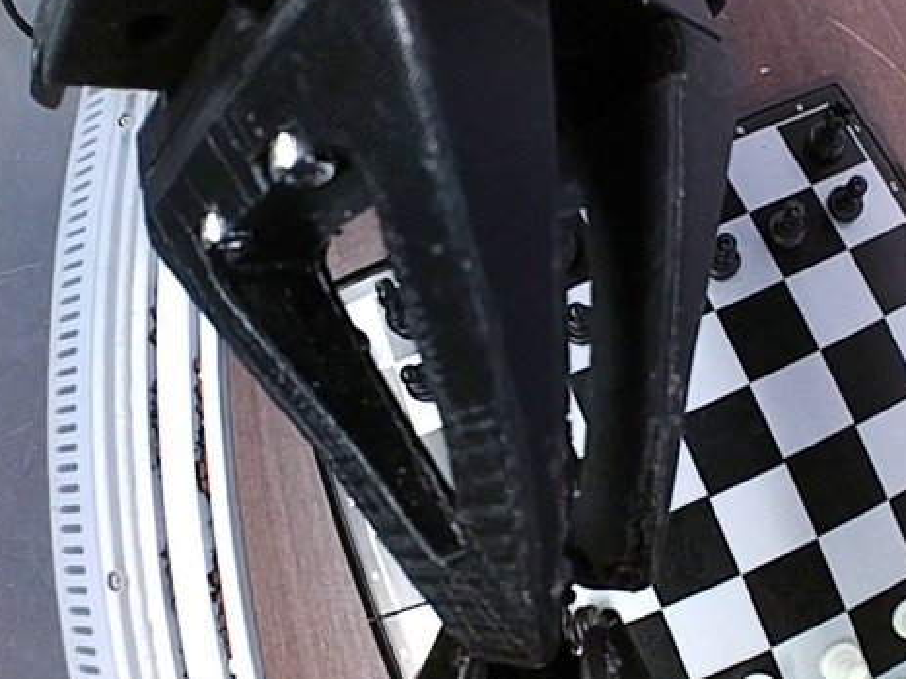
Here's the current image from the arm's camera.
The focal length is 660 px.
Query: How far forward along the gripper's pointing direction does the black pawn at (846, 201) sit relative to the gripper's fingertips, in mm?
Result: 178mm
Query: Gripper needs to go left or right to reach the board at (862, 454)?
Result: Right
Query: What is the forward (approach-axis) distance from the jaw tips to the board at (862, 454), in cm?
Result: 11.5cm
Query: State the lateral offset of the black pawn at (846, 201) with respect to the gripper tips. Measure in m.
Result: Right: 0.129m
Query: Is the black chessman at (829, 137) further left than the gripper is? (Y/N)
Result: N
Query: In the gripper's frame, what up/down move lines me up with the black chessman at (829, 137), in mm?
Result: Up: 41mm
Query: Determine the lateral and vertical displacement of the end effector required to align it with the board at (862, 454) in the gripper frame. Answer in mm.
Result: Right: 125mm, down: 61mm
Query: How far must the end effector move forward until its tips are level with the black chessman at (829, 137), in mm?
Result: 196mm
